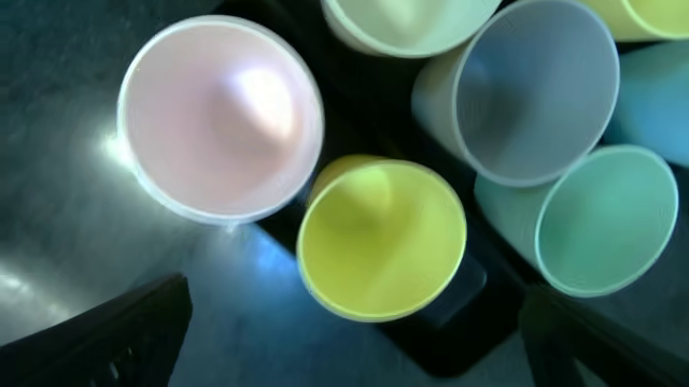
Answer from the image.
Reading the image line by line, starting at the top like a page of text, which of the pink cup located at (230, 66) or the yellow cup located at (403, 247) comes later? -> The yellow cup.
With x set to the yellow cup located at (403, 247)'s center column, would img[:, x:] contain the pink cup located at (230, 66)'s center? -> No.
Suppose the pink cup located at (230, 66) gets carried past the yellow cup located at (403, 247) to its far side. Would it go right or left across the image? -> Right.
